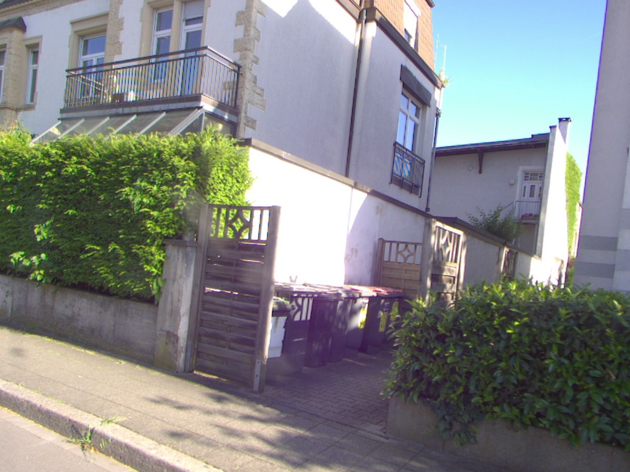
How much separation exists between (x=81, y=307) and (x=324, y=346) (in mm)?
3205

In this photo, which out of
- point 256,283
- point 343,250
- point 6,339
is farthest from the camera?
point 343,250

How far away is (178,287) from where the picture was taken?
5707mm

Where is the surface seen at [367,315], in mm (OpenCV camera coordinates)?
(811, 1192, 7988)

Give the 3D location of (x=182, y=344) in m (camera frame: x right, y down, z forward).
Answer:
(-1.47, 1.16, 5.66)

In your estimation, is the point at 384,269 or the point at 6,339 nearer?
the point at 6,339

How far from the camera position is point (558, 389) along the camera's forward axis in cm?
361

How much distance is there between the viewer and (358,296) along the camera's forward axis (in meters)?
7.59

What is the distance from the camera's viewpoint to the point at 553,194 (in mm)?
27661

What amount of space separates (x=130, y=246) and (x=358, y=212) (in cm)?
410

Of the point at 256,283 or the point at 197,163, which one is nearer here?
the point at 256,283

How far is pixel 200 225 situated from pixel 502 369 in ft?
11.6

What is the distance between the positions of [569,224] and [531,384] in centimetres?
3407

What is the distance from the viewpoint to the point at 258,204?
651 centimetres

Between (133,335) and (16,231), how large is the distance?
9.09ft

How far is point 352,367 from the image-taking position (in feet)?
23.3

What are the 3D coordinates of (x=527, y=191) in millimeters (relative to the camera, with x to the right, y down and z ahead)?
(11590, -2286, 28479)

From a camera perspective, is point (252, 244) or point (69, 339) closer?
point (252, 244)

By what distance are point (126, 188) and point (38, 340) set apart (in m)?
2.37

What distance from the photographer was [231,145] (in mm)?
6095

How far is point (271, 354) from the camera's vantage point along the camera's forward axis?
18.3 feet

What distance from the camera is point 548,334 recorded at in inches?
144

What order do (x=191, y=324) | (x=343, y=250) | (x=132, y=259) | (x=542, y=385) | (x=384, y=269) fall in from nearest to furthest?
(x=542, y=385), (x=191, y=324), (x=132, y=259), (x=343, y=250), (x=384, y=269)
